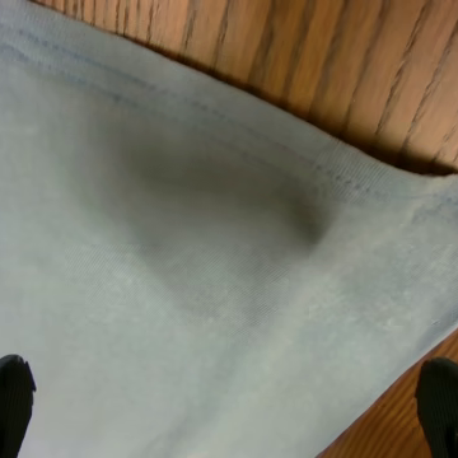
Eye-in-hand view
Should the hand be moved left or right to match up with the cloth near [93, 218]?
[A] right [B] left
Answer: B
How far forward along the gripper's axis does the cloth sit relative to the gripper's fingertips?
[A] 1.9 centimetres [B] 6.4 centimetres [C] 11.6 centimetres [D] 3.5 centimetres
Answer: B
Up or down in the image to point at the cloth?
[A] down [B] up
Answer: B
